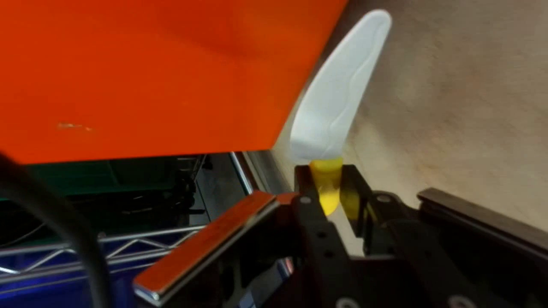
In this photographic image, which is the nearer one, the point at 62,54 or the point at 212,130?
the point at 62,54

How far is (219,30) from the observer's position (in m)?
0.15

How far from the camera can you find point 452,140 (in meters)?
0.20

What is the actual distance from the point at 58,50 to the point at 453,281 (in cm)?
16.0

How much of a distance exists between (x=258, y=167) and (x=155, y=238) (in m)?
0.17

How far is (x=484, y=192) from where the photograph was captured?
0.19 m

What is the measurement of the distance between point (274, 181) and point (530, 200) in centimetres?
26.4

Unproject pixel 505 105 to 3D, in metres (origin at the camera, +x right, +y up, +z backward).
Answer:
(0.122, 0.027, -0.168)

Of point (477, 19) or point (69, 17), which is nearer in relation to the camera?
point (69, 17)

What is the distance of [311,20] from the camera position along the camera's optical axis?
0.550 feet

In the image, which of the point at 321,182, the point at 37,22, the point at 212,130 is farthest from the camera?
the point at 212,130

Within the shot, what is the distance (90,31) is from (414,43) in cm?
18.1

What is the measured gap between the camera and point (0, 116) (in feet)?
0.46

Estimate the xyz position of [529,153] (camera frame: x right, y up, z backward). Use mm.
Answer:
(132, 1, -164)

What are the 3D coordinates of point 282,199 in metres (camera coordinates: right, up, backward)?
(0.003, -0.019, -0.133)

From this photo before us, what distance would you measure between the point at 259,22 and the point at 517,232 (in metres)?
0.14

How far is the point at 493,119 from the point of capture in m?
0.17

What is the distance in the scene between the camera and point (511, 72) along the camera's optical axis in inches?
6.39

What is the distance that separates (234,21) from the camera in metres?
0.15

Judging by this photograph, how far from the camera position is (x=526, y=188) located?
168mm

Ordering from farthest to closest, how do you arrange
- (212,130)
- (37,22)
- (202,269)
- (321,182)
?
(212,130)
(321,182)
(37,22)
(202,269)

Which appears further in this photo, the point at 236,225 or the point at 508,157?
the point at 508,157
